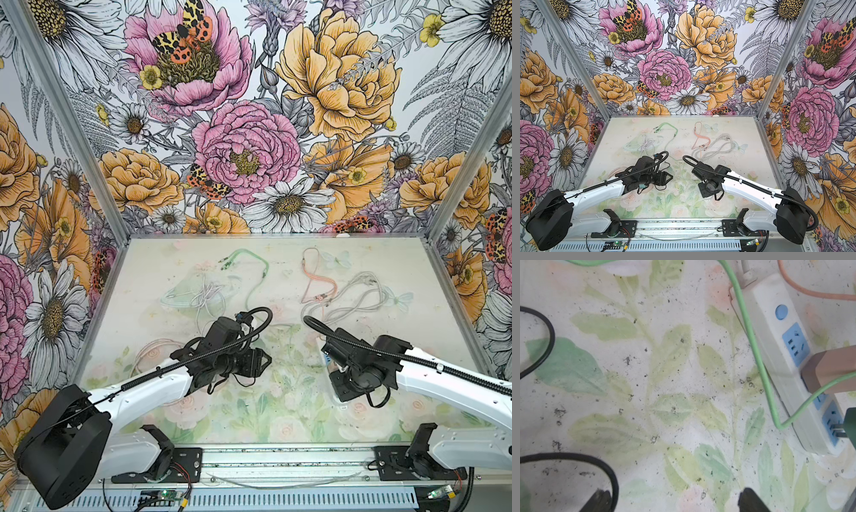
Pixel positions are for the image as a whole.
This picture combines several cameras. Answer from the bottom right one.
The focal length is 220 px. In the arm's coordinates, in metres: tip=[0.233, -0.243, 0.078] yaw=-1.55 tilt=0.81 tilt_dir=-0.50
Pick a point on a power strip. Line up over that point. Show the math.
Power strip: at (764, 298)
Where the gripper would land: (626, 475)
Offset right in the picture ≈ 0.116 m
Offset up in the picture ≈ 0.140 m
Picture right, in the arm's axes = (cos(yaw), sin(yaw)) = (cos(-1.55), sin(-1.55)) = (0.021, -1.000)
Picture up, in the arm's axes = (-sin(yaw), cos(yaw)) = (1.000, 0.021)
Move = offset right · picture right + offset up · picture up = 0.116 · (0.021, -1.000) + 0.140 · (1.000, 0.021) = (0.142, -0.113) m
New position = tip + move = (0.233, -0.243) + (0.142, -0.113) = (0.375, -0.356) m
Distance to move = √(0.142² + (-0.113)²) = 0.181 m
Already lined up (within 0.02 m)? 0.181 ≥ 0.02, so no
